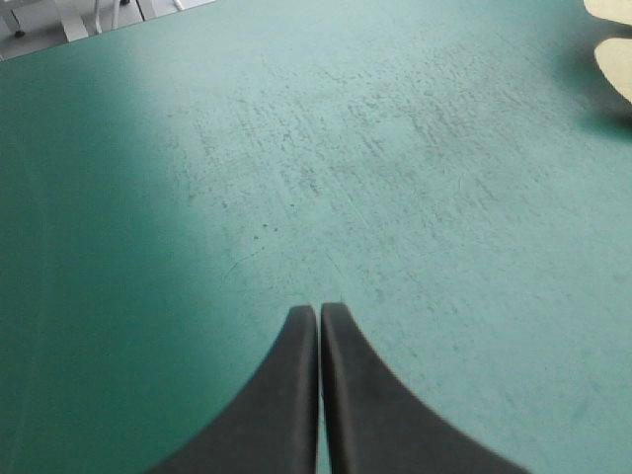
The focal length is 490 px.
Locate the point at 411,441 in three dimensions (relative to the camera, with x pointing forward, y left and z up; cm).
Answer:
(6.4, -1.3, -3.0)

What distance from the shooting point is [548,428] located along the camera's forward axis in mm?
272

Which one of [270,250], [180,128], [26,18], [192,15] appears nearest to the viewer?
[270,250]

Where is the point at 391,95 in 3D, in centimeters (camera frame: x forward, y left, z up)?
(49.6, -8.0, 11.9)

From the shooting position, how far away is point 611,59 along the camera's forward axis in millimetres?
431

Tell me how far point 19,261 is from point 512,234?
38.6 cm

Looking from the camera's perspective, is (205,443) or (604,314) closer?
(205,443)

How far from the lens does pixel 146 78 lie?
22.44 inches

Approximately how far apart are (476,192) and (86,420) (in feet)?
1.052

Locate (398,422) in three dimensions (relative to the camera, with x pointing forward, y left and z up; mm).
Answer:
(69, -12, -30)

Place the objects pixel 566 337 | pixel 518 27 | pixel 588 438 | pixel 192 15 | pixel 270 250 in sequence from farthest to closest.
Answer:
pixel 192 15 > pixel 518 27 > pixel 270 250 > pixel 566 337 > pixel 588 438

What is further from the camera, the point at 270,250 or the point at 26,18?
the point at 26,18

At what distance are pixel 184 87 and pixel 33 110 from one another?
169 mm

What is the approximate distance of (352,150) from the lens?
446mm

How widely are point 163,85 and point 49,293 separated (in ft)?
0.911

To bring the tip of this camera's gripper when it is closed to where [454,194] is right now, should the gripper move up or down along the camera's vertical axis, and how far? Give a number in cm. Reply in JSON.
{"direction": "up", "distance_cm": 4.6}

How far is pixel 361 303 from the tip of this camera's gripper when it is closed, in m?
0.221

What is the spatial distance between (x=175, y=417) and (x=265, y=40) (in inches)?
17.73

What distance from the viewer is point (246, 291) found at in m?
0.354

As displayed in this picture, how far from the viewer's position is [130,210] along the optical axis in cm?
42.4

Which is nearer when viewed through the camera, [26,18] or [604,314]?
[604,314]

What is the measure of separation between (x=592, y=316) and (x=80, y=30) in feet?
8.907

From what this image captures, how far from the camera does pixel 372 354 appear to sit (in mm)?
92

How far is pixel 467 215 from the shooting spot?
1.245ft

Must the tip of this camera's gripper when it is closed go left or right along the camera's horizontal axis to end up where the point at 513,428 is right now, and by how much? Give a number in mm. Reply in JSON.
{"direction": "right", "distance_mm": 110}

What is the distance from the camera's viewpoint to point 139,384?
31.5 centimetres

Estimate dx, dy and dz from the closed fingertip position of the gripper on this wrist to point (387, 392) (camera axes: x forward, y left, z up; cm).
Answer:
(-4.2, -1.0, 0.3)
